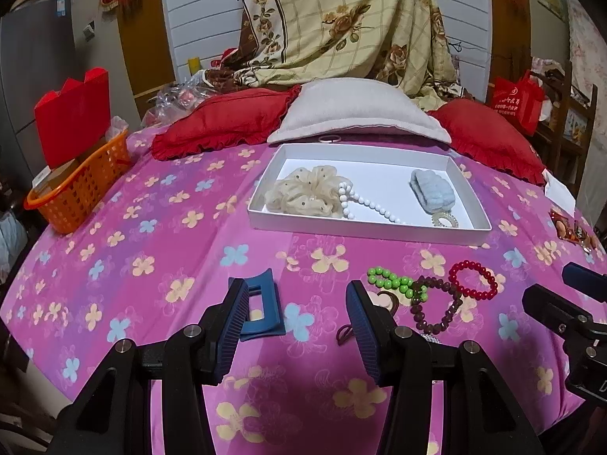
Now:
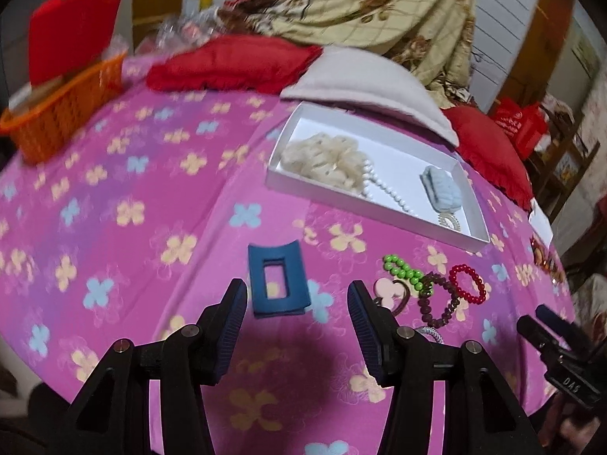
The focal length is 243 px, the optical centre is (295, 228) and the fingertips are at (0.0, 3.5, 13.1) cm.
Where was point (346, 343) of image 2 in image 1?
[328, 359]
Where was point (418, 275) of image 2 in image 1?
[405, 282]
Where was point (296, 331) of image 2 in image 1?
[278, 350]
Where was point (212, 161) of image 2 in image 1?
[208, 214]
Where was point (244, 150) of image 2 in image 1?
[233, 199]
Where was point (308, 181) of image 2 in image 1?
[289, 214]
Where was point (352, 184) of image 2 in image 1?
[331, 208]
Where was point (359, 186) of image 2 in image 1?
[339, 209]
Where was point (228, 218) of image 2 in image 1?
[219, 260]
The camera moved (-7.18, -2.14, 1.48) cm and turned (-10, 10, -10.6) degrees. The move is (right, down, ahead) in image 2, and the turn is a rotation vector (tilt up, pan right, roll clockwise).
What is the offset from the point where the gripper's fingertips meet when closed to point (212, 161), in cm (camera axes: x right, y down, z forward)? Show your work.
Match in image 1: (208, 214)
Lens distortion: small
Corrected for the turn = (208, 214) rotated by (10, -10, 10.6) degrees = (161, 146)
Parallax in x = 161 - 212 = -51 px
Pixels from centre = 161 - 295 = -134 px
Depth = (focal length * move right - pixels from centre * move ahead) / parallax = (243 * (-7.18) - (-134) * 1.48) / (-51) = (-1744.74 - (-198.32)) / (-51) = -1546.42 / (-51) = 30.3 cm
Right of the camera: about -11.1 cm
Down from the camera: about -9.0 cm
Offset = (right, down, depth) - fingertips = (-11.1, -9.0, 30.3) - (0.0, 3.5, 13.1) = (-11.1, -12.5, 17.2) cm
If I closed now, would that point be between the fingertips? no
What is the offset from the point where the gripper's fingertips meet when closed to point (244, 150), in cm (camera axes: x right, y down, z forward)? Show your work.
Match in image 1: (233, 199)
Lens distortion: small
Corrected for the turn = (233, 199) rotated by (10, -10, 10.6) degrees = (193, 135)
Parallax in x = 193 - 244 = -51 px
Pixels from centre = 193 - 295 = -102 px
Depth = (focal length * move right - pixels from centre * move ahead) / parallax = (243 * (-7.18) - (-102) * 1.48) / (-51) = (-1744.74 - (-150.96)) / (-51) = -1593.78 / (-51) = 31.3 cm
Right of the camera: about -7.0 cm
Down from the camera: about -10.7 cm
Offset = (right, down, depth) - fingertips = (-7.0, -10.7, 31.3) - (0.0, 3.5, 13.1) = (-7.0, -14.2, 18.2) cm
If I closed now, would that point be between the fingertips? no
